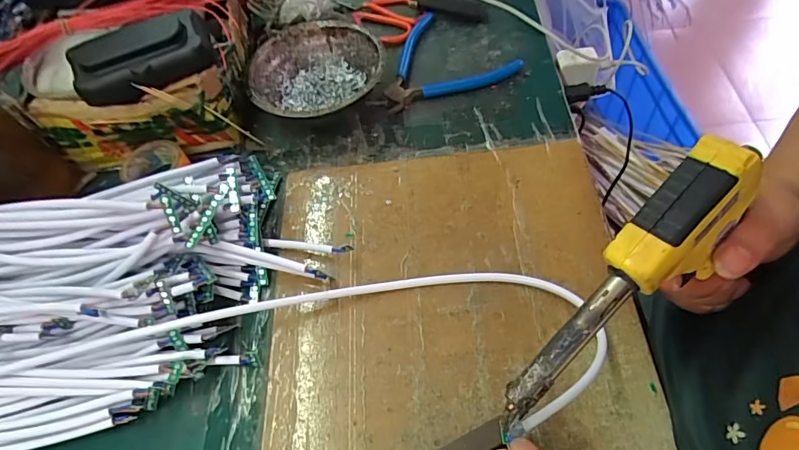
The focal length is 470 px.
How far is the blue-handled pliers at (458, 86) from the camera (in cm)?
45.9
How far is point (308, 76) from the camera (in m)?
0.413
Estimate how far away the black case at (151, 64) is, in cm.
36.9
